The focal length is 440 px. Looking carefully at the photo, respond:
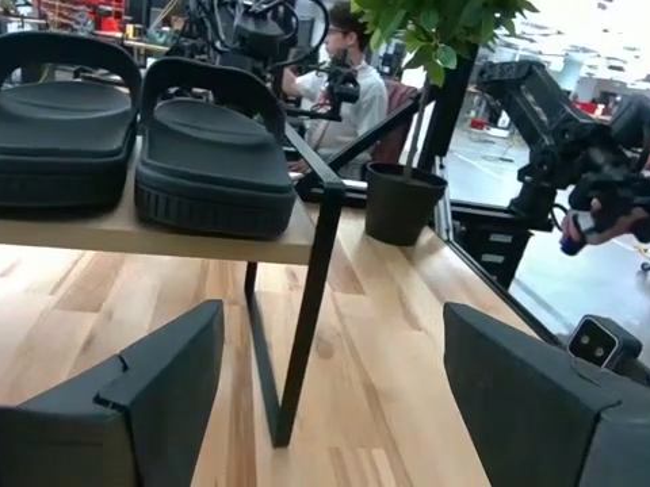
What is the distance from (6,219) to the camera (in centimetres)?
19.3

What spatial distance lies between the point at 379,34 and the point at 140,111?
1.217ft

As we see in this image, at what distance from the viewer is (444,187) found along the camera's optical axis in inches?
25.48

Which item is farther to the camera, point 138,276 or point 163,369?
point 138,276

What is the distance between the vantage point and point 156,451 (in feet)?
0.22

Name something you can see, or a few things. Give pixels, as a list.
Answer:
- black leg [301, 318]

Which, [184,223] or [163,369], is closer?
[163,369]

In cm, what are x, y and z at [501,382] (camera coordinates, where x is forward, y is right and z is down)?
(8.1, 3.2, 2.5)

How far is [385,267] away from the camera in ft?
1.95

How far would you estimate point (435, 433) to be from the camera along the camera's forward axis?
33.7cm

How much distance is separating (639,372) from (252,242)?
1.222 feet

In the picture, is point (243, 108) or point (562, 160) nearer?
point (243, 108)

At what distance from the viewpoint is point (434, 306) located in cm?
51.9

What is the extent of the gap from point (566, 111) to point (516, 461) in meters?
0.82

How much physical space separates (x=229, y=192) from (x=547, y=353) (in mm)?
160

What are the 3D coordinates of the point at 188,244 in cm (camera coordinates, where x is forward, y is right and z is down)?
(21.6, -6.8, 0.0)

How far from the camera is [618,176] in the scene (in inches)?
25.84

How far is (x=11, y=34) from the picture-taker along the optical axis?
0.853 ft
